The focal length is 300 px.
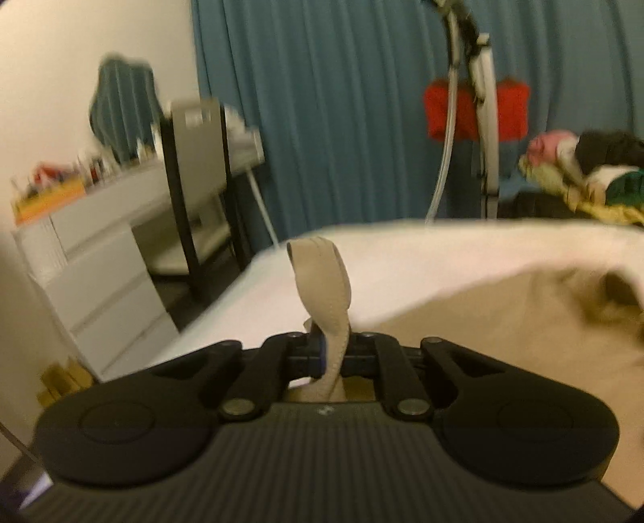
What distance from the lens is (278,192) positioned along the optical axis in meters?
1.540

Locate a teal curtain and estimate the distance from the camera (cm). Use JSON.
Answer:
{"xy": [343, 101], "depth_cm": 122.0}

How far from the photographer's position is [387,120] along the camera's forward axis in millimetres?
1191

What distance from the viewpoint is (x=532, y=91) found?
89.8 centimetres

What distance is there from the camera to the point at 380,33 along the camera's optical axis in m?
1.015

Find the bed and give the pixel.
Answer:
(403, 250)

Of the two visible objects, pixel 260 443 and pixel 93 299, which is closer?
pixel 260 443

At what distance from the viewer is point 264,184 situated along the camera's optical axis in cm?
154.8

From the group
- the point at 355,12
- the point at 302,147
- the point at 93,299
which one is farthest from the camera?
the point at 302,147

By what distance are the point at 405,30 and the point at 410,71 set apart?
197 mm

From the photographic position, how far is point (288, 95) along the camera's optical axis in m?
1.281

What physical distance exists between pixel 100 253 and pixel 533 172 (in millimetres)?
1500

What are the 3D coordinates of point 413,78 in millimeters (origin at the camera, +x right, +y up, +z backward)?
(358, 745, -1060)

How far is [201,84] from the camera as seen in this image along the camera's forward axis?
141.8 cm

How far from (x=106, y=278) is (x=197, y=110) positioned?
613 millimetres

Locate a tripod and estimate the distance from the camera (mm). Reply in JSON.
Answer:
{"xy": [483, 120], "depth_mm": 671}

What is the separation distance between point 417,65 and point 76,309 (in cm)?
151.1

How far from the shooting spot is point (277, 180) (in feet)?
4.951

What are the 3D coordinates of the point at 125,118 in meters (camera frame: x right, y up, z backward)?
(-0.962, 0.653, -1.068)

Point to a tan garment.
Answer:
(502,322)

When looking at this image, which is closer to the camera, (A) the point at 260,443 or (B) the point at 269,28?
(A) the point at 260,443
